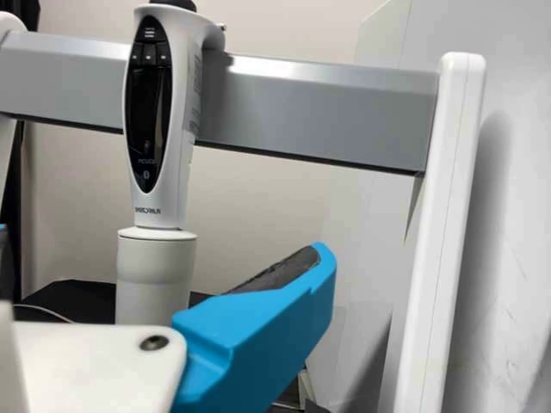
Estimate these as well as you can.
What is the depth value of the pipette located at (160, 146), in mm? approx. 175 millimetres
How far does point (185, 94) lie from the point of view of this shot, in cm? approx. 17.8 centimetres
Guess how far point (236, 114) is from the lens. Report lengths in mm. approx. 193 millimetres
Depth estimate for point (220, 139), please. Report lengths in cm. approx. 19.5 centimetres
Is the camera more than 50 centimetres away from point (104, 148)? yes
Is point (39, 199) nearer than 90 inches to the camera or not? yes
